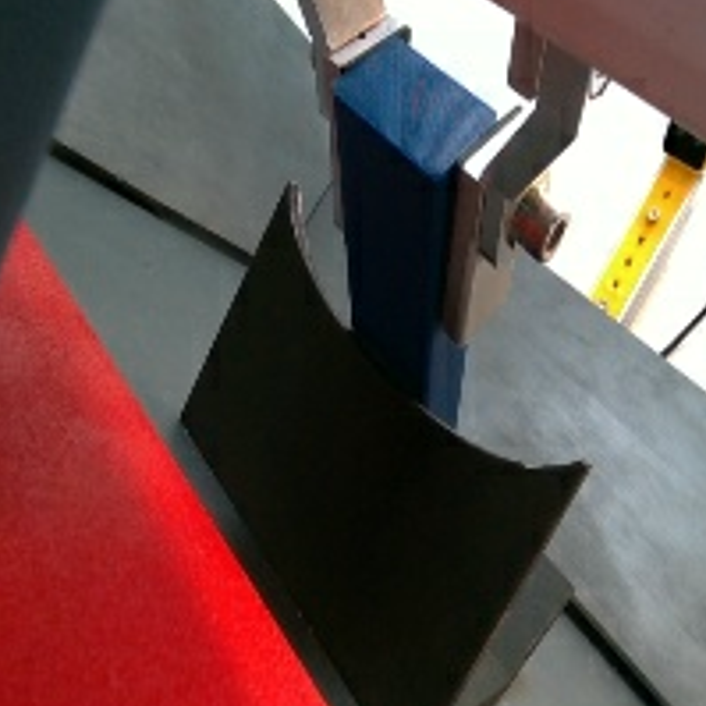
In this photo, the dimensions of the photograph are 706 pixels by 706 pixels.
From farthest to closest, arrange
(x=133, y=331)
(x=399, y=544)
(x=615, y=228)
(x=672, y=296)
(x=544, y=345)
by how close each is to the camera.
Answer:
(x=615, y=228), (x=672, y=296), (x=544, y=345), (x=133, y=331), (x=399, y=544)

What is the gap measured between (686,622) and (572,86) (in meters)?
0.318

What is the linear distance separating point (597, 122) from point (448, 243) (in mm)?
573

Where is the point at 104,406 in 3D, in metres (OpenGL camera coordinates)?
(-0.030, -0.005, -0.069)

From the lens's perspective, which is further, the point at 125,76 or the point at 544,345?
the point at 544,345

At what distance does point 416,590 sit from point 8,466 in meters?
0.112

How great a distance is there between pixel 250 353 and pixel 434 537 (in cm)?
8.1

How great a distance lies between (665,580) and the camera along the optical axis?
0.333m

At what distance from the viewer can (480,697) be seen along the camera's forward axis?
0.572ft

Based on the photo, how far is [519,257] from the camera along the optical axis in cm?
51.1

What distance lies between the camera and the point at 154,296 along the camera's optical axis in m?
0.279

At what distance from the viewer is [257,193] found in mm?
482

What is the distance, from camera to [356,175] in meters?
0.129

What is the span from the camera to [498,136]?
111mm

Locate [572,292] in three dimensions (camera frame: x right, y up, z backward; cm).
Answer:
(19.5, 4.0, -48.4)

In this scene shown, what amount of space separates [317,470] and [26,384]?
11.1cm

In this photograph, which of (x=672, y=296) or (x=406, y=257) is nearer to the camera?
(x=406, y=257)

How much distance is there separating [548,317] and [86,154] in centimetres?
35.8

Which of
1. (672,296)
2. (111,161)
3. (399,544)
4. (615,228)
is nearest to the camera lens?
(399,544)

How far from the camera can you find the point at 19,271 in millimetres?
81

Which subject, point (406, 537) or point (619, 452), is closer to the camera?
point (406, 537)

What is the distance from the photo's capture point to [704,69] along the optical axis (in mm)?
59

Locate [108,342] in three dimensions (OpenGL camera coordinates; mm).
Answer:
(-91, 3, -211)
